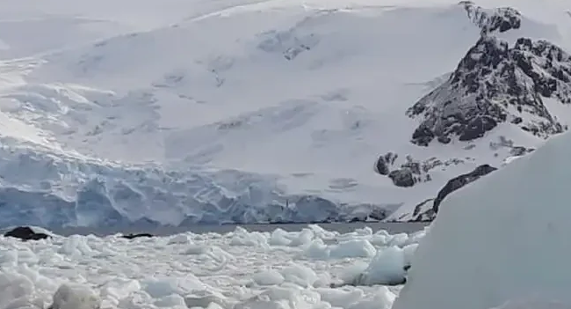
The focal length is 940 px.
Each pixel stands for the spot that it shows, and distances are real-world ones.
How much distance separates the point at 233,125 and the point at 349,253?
51.0 m

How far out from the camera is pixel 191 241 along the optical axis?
18.2 metres

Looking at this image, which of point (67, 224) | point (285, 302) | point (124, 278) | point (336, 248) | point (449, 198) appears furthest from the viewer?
point (67, 224)

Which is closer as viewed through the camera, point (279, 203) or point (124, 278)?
point (124, 278)

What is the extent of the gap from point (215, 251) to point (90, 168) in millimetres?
36520

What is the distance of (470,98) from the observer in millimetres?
77148

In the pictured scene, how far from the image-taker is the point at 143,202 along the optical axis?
48.4m

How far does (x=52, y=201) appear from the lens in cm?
4792

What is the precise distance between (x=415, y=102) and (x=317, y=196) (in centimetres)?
2082

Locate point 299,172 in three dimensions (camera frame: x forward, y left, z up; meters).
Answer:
(58.26, -0.85, -1.14)

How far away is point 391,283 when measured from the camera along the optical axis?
31.2 ft

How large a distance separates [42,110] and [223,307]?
57905 millimetres

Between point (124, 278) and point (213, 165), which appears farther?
point (213, 165)

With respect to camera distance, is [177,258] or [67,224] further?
[67,224]

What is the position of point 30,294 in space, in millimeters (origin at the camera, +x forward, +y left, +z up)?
(6017, 1580, -870)

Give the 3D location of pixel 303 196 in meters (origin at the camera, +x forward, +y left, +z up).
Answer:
(54.23, -1.04, -2.42)

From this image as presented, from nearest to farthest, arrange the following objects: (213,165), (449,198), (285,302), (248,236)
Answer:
1. (449,198)
2. (285,302)
3. (248,236)
4. (213,165)

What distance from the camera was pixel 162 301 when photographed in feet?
24.0

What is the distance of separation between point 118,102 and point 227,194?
73.6 ft

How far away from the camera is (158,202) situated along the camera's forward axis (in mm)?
48505

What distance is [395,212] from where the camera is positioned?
60176 millimetres

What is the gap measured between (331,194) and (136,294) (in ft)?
165

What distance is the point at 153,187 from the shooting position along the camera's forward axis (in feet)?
160
